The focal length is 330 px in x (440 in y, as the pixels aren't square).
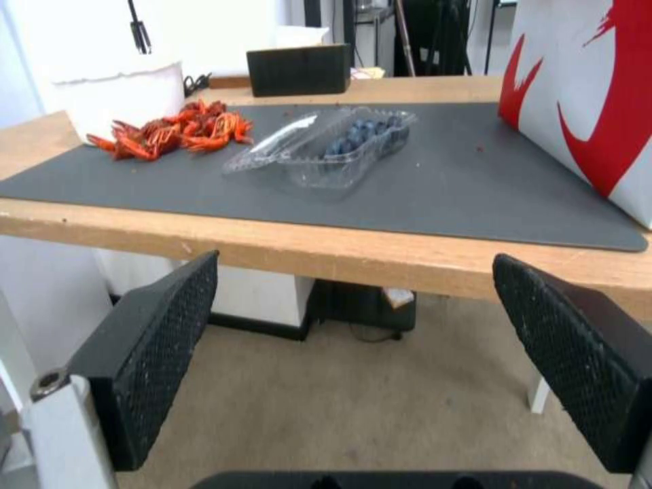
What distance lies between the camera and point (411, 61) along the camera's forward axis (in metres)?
2.479

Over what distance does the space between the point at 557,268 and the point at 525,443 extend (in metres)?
0.926

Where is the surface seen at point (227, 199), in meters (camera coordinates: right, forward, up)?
(-0.115, 0.385, 0.041)

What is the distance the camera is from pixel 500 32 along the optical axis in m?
2.424

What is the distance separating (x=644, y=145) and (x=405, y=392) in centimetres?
94.8

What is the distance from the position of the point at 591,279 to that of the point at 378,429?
89.4 cm

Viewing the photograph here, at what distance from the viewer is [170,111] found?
61.2 centimetres

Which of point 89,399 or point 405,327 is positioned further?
point 405,327

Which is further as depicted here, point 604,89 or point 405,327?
point 405,327

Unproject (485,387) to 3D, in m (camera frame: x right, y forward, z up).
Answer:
(0.537, 1.099, -0.359)

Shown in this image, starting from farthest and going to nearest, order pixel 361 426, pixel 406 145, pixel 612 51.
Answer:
pixel 361 426
pixel 406 145
pixel 612 51

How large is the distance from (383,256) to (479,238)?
8.6 cm

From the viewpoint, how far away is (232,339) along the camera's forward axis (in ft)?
4.446

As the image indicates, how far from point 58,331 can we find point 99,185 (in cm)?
117.3

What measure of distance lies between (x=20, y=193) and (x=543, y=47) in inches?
27.08

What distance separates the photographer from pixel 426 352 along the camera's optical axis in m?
1.224

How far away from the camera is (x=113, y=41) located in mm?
1001

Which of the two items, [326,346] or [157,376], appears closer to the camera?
[157,376]

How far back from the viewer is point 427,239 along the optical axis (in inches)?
11.46

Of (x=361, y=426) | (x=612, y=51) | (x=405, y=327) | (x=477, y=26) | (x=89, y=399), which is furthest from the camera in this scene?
(x=477, y=26)

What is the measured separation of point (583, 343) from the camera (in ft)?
0.255

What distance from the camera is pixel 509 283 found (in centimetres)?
10.8

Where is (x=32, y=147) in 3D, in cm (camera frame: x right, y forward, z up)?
(-55.9, 62.3, 14.1)
